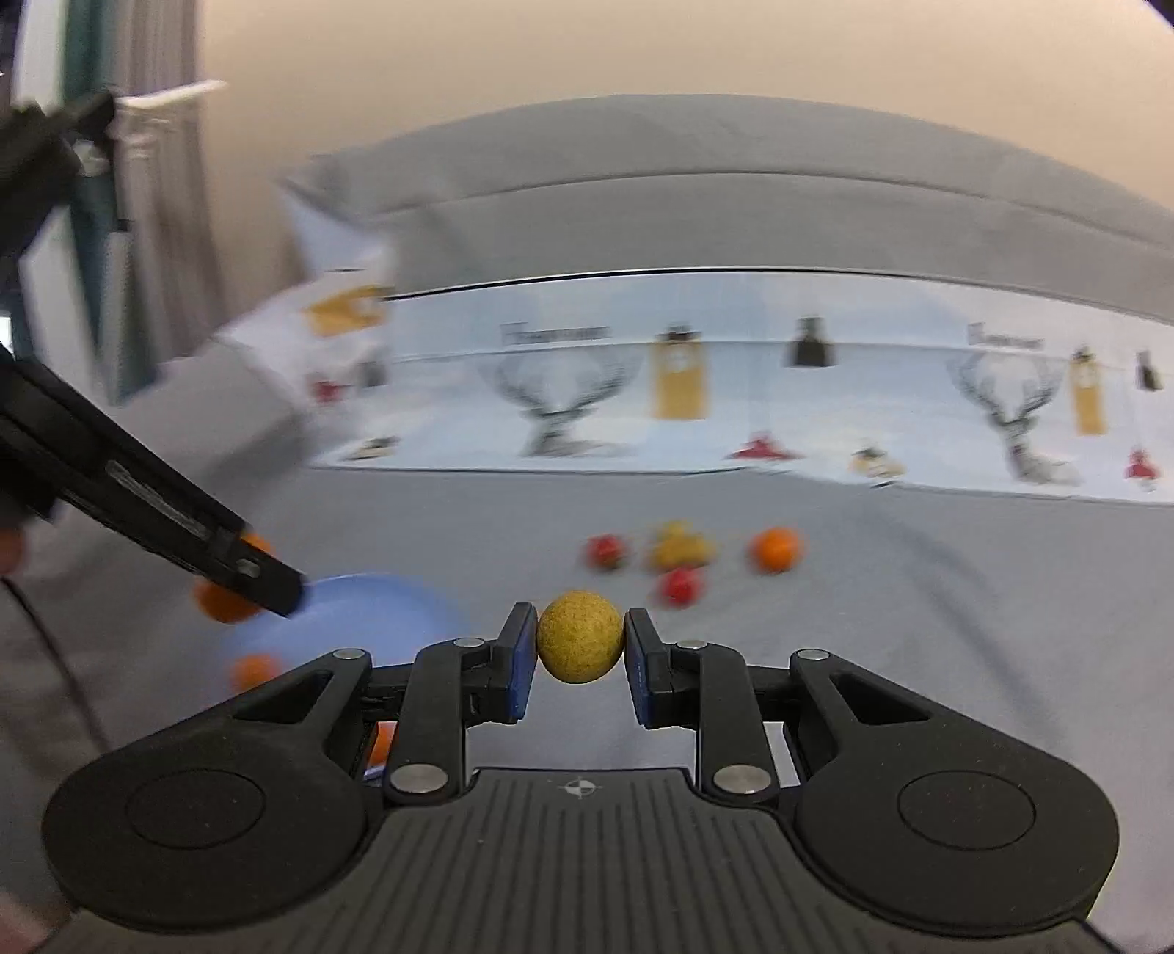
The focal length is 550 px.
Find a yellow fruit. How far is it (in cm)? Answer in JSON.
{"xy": [579, 637], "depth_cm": 12.4}
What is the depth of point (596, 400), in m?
0.679
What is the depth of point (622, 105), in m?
0.558
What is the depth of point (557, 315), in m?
0.656
